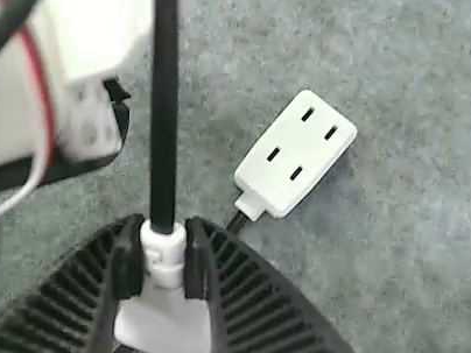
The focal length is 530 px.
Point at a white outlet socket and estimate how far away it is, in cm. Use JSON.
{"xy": [295, 155], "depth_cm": 22.4}
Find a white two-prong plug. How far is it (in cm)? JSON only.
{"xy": [163, 318], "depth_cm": 14.1}
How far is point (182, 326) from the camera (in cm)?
14.4
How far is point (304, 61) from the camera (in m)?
0.269
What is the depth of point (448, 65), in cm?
26.9
